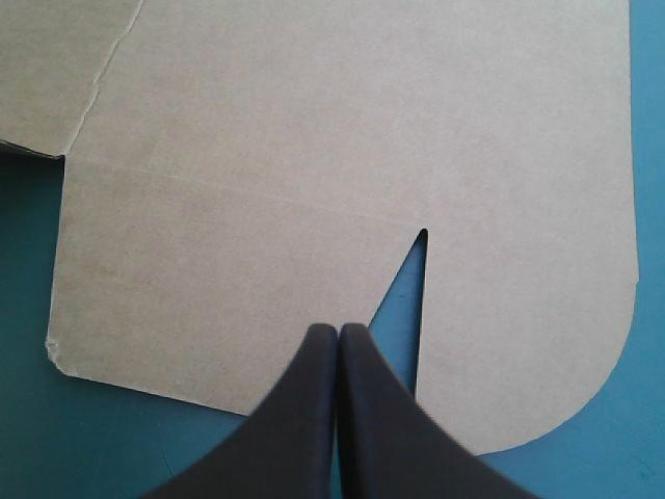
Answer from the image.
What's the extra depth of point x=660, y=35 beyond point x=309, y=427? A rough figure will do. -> 0.20m
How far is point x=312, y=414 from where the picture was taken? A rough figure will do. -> 0.08m
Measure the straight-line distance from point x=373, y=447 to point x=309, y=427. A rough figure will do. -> 0.01m
